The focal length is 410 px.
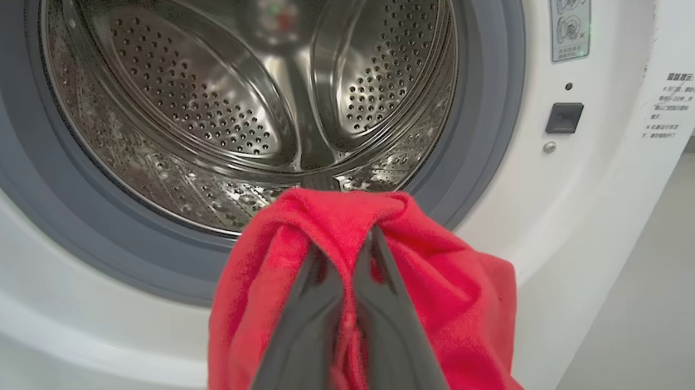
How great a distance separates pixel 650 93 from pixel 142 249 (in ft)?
1.187

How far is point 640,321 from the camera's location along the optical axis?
0.713 metres

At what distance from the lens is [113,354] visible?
37.4 cm

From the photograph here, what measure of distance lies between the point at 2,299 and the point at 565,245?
44.6 centimetres

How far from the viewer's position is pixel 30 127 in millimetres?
250

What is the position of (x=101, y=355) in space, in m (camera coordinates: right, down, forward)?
(-0.227, 0.149, 0.377)

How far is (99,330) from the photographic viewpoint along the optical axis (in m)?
0.351

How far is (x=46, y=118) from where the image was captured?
264 mm

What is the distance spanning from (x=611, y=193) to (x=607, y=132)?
0.046 m

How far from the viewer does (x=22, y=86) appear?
240 mm

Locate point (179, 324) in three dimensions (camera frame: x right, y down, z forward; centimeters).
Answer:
(-13.9, 10.8, 34.1)

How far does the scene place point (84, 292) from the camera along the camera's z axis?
319 mm

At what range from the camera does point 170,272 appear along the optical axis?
1.045ft

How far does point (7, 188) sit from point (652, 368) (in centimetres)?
86.7

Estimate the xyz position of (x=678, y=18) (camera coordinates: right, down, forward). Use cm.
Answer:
(17.7, -9.4, 20.0)

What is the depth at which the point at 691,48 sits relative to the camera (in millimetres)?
209

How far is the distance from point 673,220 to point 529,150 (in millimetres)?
1003

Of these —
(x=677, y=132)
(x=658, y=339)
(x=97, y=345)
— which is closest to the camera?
(x=677, y=132)

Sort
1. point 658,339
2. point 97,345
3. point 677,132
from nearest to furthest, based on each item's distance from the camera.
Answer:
1. point 677,132
2. point 97,345
3. point 658,339

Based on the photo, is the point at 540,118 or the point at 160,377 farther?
the point at 160,377

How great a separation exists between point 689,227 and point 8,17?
51.21 inches
